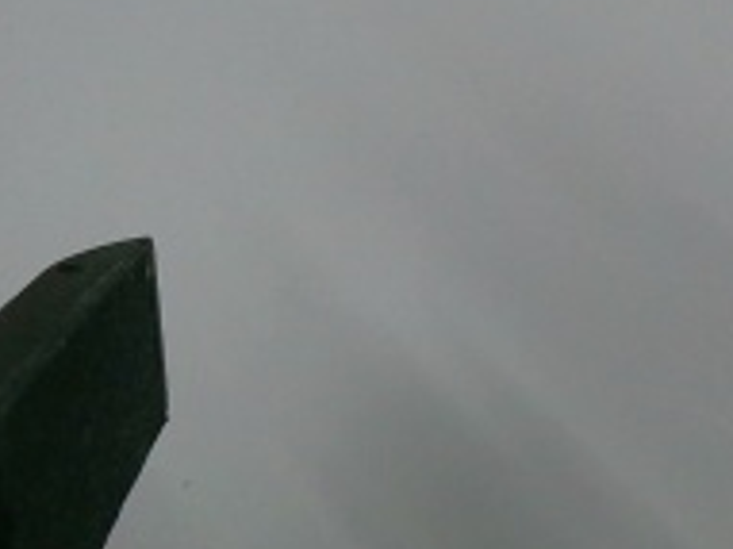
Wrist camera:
Prompt: What distance separates the spot at pixel x=159, y=213 from the camera?
Response: Depth: 15.5 cm.

Prompt: Which of these is closer to the viewer: the spot at pixel x=197, y=358 or the spot at pixel x=224, y=113?
Response: It's the spot at pixel x=197, y=358.

Prompt: What is the distance between the spot at pixel x=224, y=113 and the spot at pixel x=458, y=289, measured point to point?
Response: Close to 5.9 cm.

Prompt: If I'm looking through this camera, how far away is the spot at pixel x=450, y=255?
Response: Its depth is about 15.6 cm.

Prompt: Depth of the spot at pixel x=458, y=289 from the viewer?
Response: Roughly 15.2 cm.

Prompt: Am I right that the spot at pixel x=589, y=209 is closer to the camera than the spot at pixel x=662, y=24, or not? Return a boolean.
Response: true

Prompt: How far is it from the spot at pixel x=450, y=255 over to the spot at pixel x=197, y=358?
Response: Roughly 4.9 cm.

